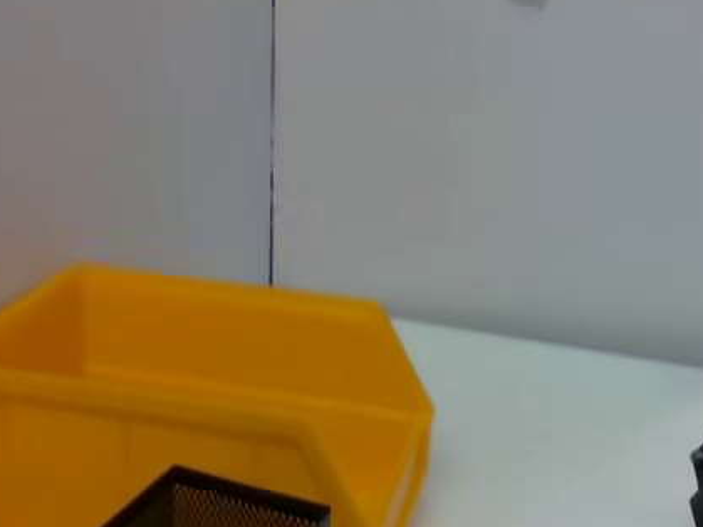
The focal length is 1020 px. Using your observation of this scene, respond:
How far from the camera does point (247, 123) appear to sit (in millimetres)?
800

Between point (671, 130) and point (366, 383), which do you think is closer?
point (366, 383)

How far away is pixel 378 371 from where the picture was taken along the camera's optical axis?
0.565 m

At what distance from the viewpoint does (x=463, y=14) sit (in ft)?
2.567

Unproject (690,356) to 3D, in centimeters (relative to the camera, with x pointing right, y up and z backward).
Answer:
(27.2, -7.5, -81.7)

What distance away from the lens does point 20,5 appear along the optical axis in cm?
52.4

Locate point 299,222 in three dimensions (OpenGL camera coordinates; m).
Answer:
(-0.044, 0.035, -0.865)

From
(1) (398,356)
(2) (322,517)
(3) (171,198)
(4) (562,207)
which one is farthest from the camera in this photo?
(4) (562,207)

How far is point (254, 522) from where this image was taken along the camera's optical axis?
1.321ft

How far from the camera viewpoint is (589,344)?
0.834 meters

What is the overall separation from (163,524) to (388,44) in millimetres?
491

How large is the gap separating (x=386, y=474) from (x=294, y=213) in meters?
0.345

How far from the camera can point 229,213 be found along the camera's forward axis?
0.793m

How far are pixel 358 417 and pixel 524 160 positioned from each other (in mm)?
317

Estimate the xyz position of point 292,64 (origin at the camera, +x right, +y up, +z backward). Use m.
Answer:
(-0.047, 0.158, -0.823)

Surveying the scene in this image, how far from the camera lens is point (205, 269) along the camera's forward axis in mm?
768

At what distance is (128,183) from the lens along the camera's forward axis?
0.645 m

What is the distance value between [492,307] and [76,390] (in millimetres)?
457

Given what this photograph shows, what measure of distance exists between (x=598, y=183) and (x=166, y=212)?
0.332 meters

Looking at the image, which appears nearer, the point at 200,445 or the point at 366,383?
the point at 200,445

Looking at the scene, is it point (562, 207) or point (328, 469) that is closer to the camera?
point (328, 469)

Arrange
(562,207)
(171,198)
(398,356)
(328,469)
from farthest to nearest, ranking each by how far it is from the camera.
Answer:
(562,207), (171,198), (398,356), (328,469)

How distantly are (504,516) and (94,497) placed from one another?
234 mm
